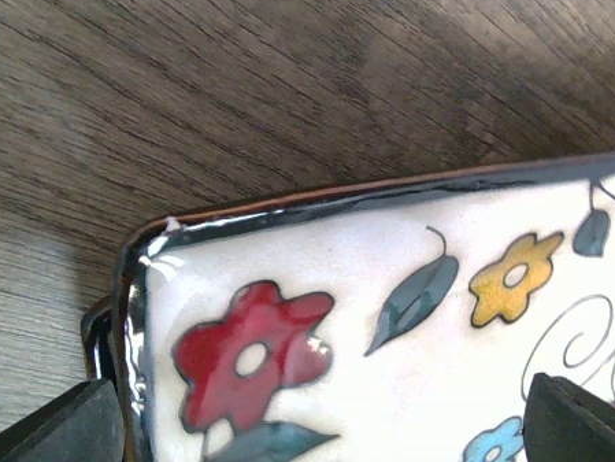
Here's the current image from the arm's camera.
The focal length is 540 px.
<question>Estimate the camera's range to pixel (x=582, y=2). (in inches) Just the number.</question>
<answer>6.2</answer>
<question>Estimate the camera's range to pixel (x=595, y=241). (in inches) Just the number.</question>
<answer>6.3</answer>
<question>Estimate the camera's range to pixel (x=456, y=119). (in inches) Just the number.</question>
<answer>6.1</answer>
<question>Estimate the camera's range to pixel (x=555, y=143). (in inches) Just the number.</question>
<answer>7.0</answer>
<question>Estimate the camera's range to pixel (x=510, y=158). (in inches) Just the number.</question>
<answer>6.7</answer>
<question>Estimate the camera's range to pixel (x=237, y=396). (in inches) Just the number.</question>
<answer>4.7</answer>
